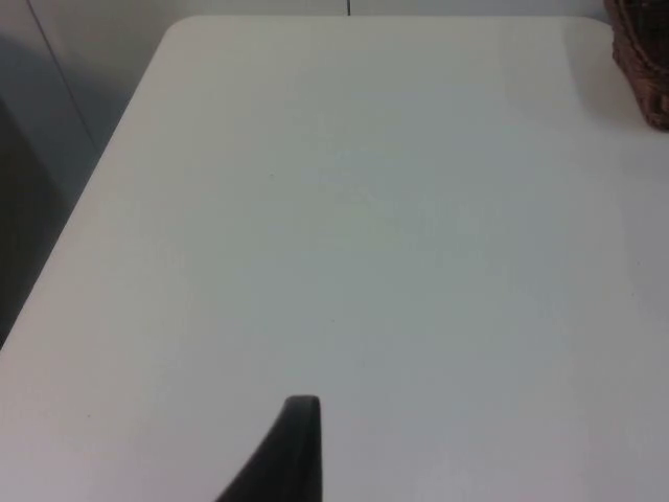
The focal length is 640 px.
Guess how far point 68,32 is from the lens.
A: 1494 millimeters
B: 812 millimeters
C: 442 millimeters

B

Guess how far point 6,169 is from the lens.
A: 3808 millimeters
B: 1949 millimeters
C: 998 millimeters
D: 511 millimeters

C

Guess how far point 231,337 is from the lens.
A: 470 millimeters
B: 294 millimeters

A

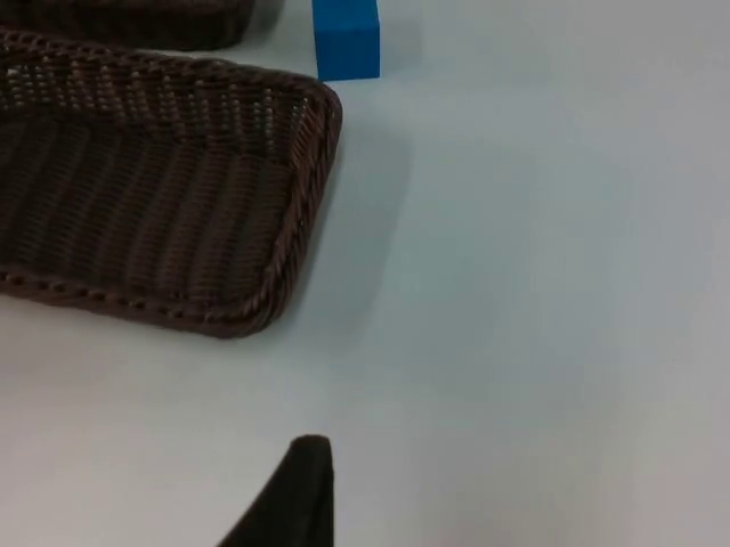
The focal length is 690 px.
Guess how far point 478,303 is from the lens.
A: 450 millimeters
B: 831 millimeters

A

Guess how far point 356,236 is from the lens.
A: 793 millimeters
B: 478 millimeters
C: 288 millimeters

B

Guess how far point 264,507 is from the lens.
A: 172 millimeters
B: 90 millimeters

B

